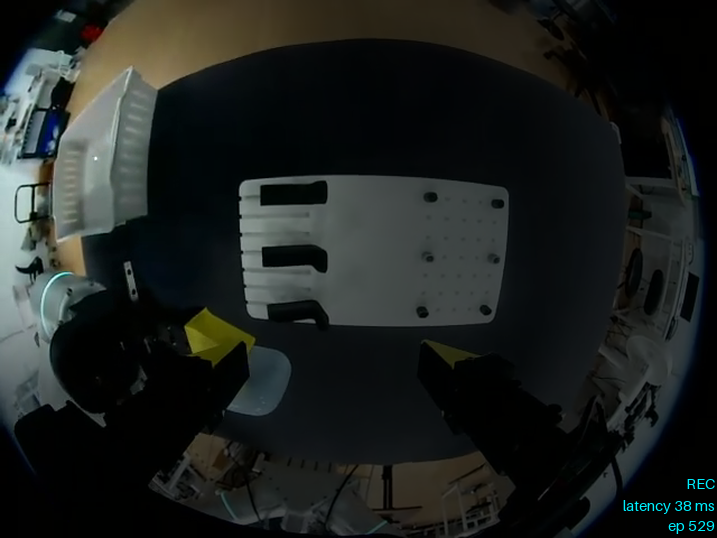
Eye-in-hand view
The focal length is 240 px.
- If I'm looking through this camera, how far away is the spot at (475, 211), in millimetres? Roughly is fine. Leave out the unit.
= 218
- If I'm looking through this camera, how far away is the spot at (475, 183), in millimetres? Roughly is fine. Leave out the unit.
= 217
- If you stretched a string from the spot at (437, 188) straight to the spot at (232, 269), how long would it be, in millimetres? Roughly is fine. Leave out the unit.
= 244
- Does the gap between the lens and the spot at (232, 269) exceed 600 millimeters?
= no
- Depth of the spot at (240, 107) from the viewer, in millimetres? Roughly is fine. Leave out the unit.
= 219
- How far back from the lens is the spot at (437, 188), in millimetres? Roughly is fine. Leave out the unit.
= 218
